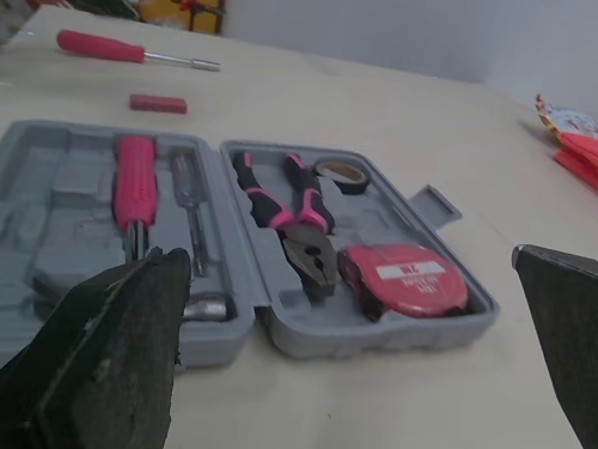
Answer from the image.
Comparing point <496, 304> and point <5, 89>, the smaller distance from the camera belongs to point <496, 304>.
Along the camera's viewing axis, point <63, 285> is 195 millimeters out.
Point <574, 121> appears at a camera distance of 657 millimeters.
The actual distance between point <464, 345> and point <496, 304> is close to 27 millimeters.
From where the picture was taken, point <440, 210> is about 305 millimeters away.
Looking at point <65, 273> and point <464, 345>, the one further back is point <464, 345>.
